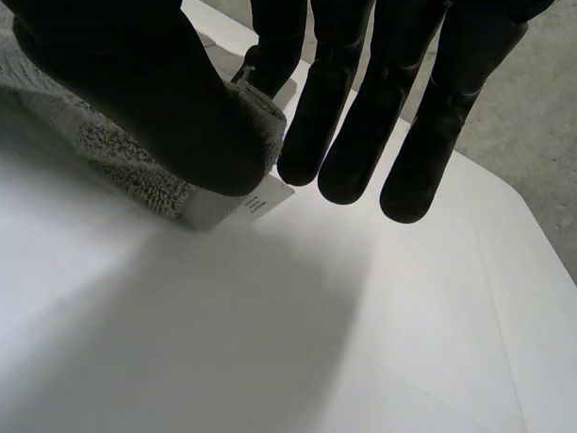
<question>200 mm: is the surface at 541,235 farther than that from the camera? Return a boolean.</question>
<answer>True</answer>
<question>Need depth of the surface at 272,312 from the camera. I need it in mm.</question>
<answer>Depth: 154 mm.</answer>
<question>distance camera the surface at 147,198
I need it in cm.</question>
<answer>Estimated at 17.0 cm.</answer>
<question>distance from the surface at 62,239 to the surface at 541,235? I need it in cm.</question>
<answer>Roughly 51.4 cm in a straight line.</answer>
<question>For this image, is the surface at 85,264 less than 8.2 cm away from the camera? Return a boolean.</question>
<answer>False</answer>
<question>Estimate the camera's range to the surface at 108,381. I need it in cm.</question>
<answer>Looks like 10.6 cm.</answer>
